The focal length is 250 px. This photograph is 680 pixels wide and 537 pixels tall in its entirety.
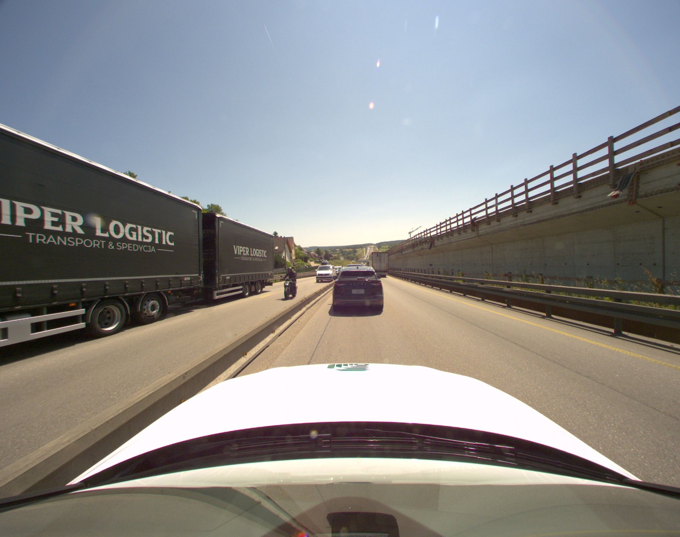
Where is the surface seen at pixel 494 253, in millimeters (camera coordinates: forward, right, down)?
(18053, 10601, -912)

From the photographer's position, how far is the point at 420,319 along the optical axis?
7.42m

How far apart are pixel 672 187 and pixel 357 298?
939cm

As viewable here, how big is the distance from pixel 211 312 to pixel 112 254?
3.81 meters

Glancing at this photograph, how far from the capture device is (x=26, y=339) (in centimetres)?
458

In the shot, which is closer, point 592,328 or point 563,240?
point 592,328

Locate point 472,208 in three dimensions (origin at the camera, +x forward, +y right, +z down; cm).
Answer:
(1851, 925, -417)

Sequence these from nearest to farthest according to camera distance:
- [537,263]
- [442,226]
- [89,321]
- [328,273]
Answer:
[89,321] < [537,263] < [442,226] < [328,273]

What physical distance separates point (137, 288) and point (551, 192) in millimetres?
15615

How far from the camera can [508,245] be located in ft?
53.6

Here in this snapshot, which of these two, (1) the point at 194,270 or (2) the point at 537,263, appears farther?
(2) the point at 537,263

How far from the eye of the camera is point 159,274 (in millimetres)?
7644

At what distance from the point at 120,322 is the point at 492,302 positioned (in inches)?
502

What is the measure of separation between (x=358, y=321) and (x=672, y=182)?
31.5ft

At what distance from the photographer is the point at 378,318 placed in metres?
7.68

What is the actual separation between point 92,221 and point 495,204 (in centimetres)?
1815

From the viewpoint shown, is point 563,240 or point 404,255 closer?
point 563,240

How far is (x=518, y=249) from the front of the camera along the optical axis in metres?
15.4

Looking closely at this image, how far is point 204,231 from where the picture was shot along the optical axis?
10157 millimetres

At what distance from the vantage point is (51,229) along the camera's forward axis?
498 centimetres

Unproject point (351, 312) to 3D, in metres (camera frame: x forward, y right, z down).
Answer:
(8.76, 0.22, 1.53)

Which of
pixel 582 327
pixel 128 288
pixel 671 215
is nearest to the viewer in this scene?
pixel 582 327

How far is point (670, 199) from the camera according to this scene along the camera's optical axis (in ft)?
24.3
